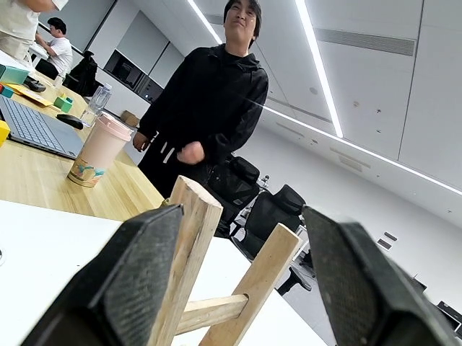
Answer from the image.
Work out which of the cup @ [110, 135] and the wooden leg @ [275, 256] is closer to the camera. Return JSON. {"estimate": "wooden leg"}
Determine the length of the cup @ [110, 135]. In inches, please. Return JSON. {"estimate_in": 7.6}
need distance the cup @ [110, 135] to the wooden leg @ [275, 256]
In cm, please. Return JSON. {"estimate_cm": 52.3}
